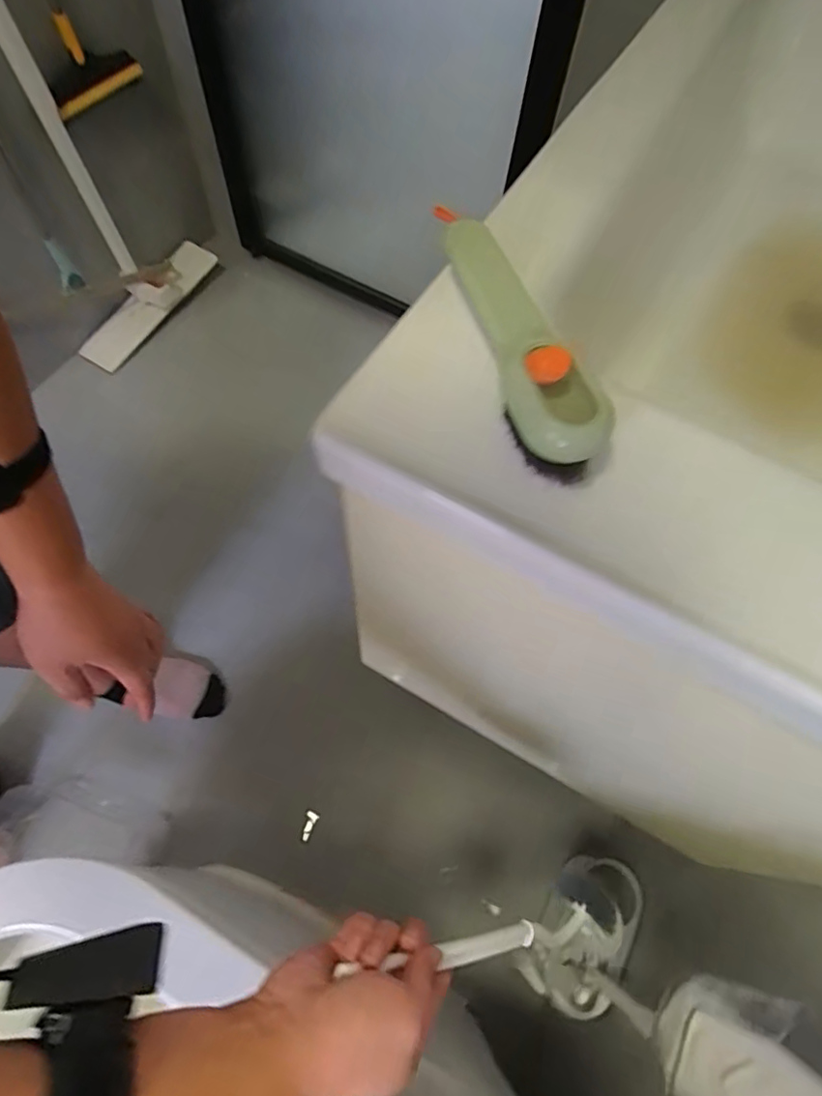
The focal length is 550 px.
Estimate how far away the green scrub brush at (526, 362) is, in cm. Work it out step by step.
Opposite edges: (441, 205), (578, 482)
Real size across the line of sight ≈ 16.9 cm
Apparent size = √((578 − 441)² + (482 − 205)²) = 309 px
Distance = focal length × real size ÷ apparent size = 550 × 16.9 ÷ 309 = 30.1 cm
